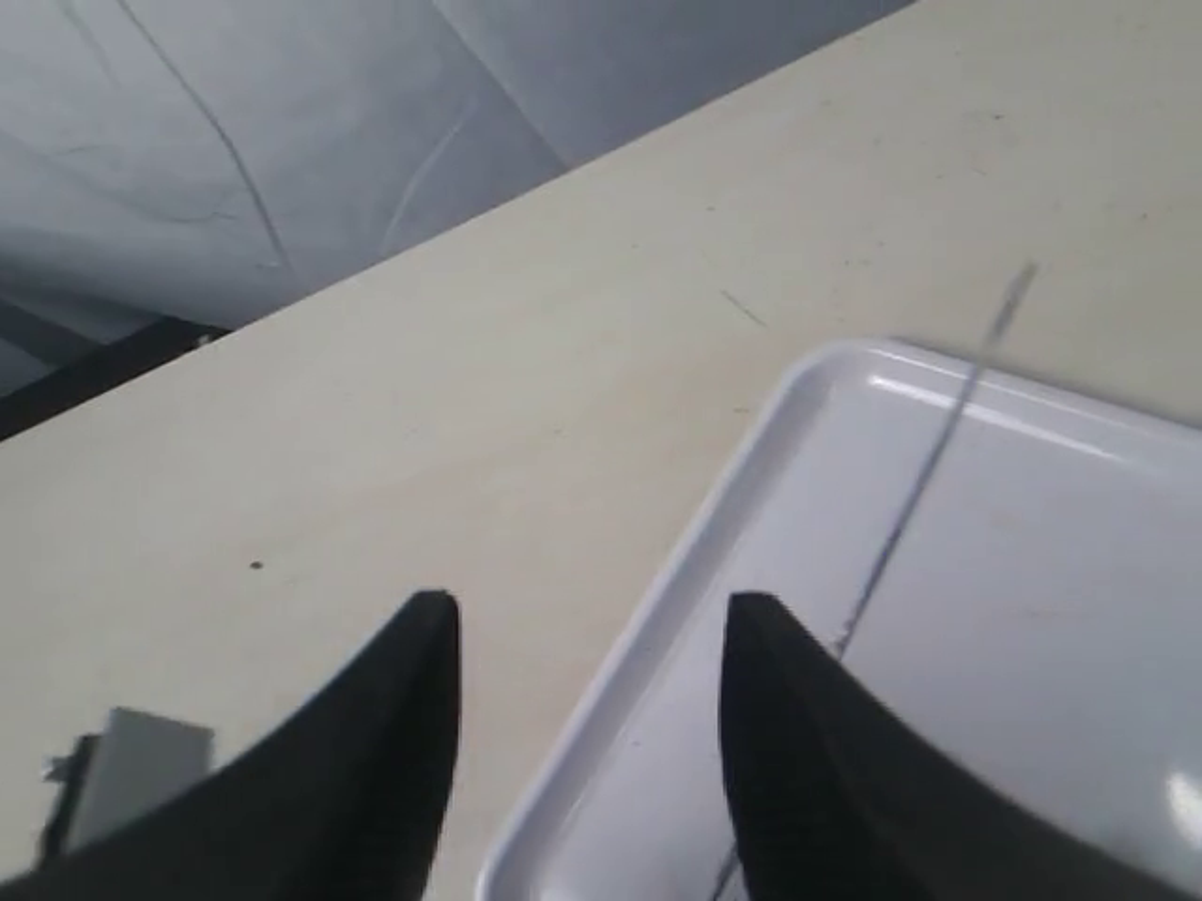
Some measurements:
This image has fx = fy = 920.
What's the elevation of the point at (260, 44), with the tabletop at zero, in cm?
8.5 centimetres
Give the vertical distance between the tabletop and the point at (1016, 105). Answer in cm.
0.0 centimetres
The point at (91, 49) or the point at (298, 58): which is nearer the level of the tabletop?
The point at (298, 58)
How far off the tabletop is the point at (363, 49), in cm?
5.1 centimetres
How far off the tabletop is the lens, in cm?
30.4 centimetres
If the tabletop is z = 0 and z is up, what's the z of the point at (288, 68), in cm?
6.4 centimetres
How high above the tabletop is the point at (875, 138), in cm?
0.0 centimetres
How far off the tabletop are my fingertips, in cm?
20.0 centimetres
